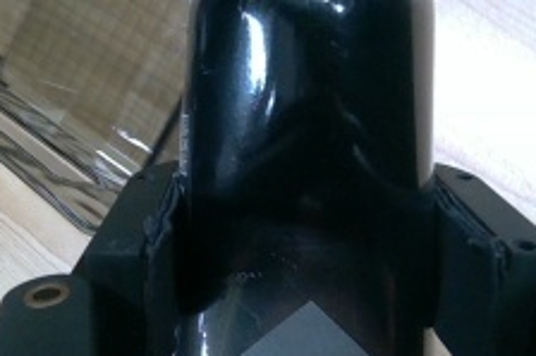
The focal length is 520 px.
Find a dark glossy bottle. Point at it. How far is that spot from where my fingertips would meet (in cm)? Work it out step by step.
Where the fingertips would meet: pixel (296, 201), depth ≈ 11.2 cm
Dark glossy bottle: pixel (307, 273), depth ≈ 7.8 cm
Ahead = object depth - fingertip depth = 7.8 - 11.2 = -3.4 cm
Right of the fingertips ≈ -0.1 cm
Down from the fingertips ≈ 0.9 cm
Straight-line distance = sqrt(ahead^2 + right^2 + down^2) = sqrt((-3.4)^2 + (-0.1)^2 + 0.9^2) = 3.5 cm
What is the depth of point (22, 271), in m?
0.27
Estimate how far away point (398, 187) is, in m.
0.08
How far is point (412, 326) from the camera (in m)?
0.08
